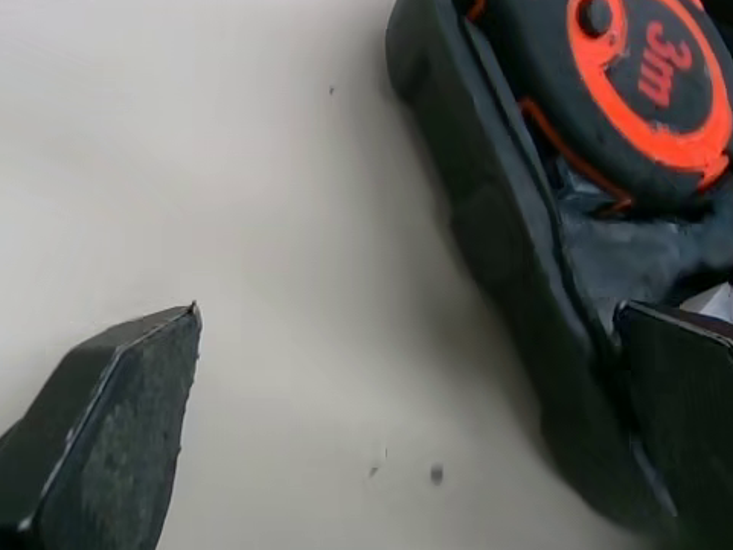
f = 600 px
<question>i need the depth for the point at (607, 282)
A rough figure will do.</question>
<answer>11 centimeters</answer>
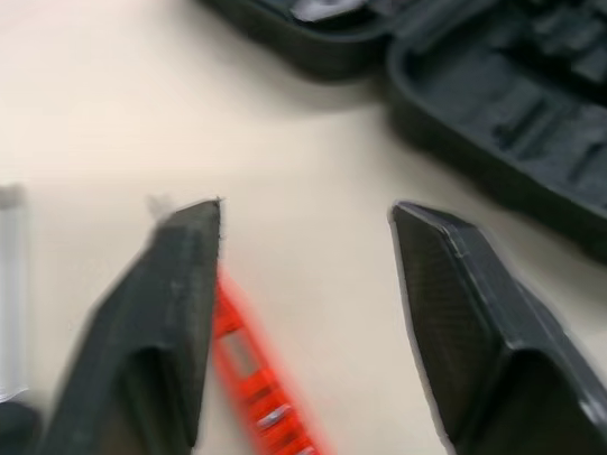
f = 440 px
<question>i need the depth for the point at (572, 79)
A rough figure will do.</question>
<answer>23 centimeters</answer>
